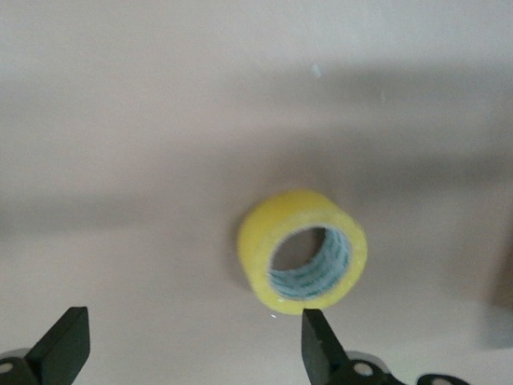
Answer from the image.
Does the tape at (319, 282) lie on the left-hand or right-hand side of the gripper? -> right
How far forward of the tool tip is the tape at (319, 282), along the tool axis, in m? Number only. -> 0.182
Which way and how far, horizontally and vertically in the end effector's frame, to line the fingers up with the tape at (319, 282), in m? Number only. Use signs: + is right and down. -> 0.108, 0.040
